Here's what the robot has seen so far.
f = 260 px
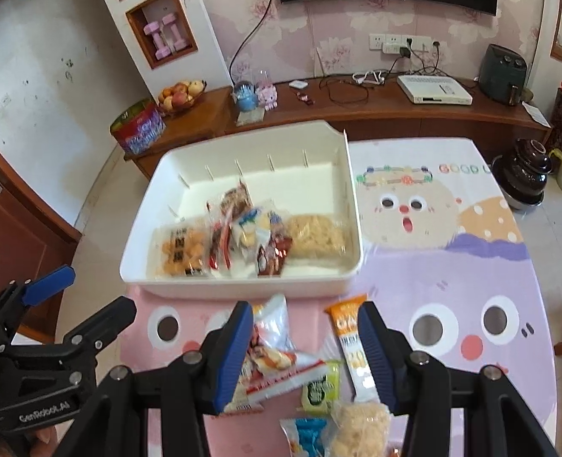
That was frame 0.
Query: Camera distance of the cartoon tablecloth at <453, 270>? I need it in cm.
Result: Depth: 28.4 cm.
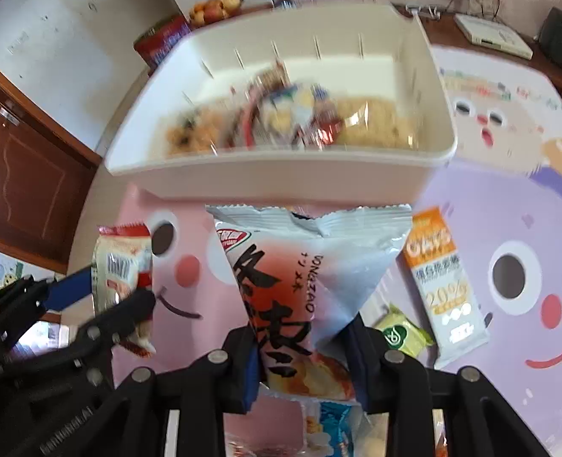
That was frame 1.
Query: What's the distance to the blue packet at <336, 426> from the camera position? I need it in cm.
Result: The camera is 14.5 cm from the blue packet at <336, 426>.
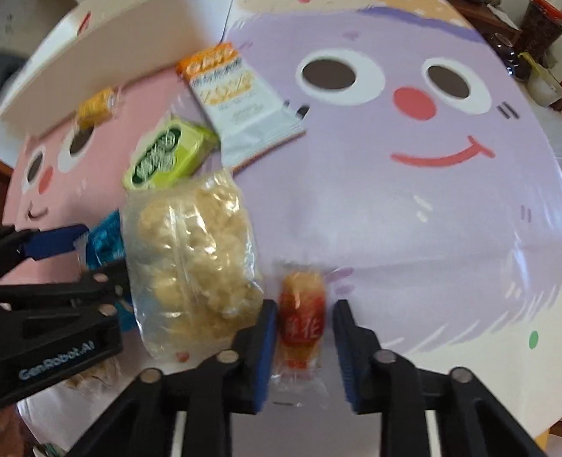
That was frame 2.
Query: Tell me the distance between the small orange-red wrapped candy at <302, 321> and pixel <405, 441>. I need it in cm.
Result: The distance is about 7.3 cm.
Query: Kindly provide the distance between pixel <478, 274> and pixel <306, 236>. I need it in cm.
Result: Just about 10.5 cm.
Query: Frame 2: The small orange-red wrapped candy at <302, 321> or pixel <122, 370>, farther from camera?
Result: The more distant is pixel <122, 370>.
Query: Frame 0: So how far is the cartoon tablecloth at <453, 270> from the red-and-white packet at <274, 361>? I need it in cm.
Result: Around 25.2 cm, point to point.
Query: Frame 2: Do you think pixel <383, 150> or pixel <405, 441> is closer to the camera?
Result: That would be pixel <405, 441>.
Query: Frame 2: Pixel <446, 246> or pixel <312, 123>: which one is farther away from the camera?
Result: Pixel <312, 123>, by depth.
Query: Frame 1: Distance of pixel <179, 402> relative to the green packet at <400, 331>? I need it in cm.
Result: roughly 15.4 cm
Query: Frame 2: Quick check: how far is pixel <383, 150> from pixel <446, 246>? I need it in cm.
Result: Straight line: 6.9 cm.
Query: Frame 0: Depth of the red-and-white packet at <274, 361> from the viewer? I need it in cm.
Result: Its depth is about 22.6 cm.
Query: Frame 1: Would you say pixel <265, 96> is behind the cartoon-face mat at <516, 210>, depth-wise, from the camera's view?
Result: Yep
